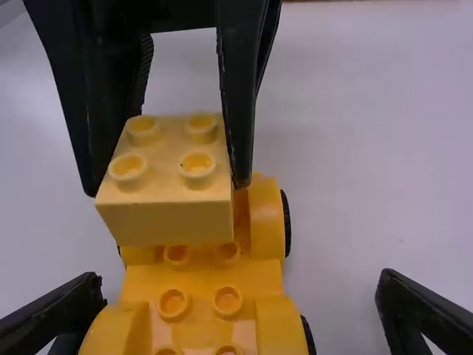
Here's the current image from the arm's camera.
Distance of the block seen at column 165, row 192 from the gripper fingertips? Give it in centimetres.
4.5

